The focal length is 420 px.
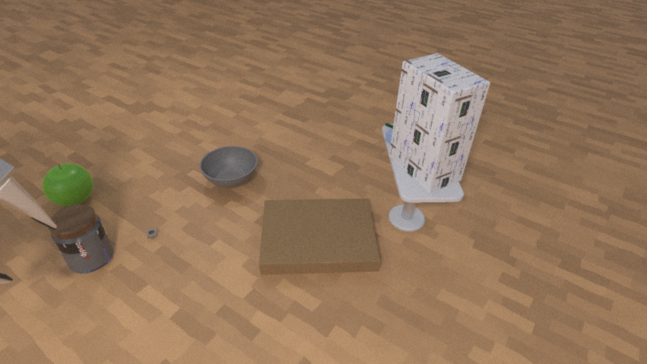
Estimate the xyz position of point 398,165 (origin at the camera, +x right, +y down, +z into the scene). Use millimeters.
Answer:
(119, -26, 662)

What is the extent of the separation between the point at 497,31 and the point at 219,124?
1095 millimetres

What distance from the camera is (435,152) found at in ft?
1.877

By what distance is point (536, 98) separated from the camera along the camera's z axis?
1.137m

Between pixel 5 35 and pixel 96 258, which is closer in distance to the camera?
pixel 96 258

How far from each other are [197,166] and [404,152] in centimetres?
45.8

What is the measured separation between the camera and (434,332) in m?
0.599

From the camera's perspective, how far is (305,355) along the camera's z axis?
22.38 inches

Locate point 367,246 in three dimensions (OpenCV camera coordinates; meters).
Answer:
(0.072, 0.105, 0.684)

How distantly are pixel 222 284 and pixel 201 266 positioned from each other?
0.052 metres

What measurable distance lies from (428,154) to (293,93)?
62.3 centimetres

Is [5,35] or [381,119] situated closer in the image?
[381,119]

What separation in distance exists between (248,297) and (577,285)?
51.7 centimetres

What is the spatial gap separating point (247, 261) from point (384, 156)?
15.52 inches

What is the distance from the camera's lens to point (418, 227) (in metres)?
0.748

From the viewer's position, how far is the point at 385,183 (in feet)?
2.792

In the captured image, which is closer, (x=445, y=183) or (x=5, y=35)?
(x=445, y=183)

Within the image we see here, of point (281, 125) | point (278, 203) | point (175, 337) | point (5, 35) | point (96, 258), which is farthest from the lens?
point (5, 35)

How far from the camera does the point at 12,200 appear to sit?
1.335ft

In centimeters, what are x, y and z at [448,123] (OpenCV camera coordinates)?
(16.1, -7.5, 54.0)

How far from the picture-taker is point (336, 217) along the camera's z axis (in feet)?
2.408

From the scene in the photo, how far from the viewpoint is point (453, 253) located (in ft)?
2.334

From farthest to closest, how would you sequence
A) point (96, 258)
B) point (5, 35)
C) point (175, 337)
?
point (5, 35) → point (96, 258) → point (175, 337)
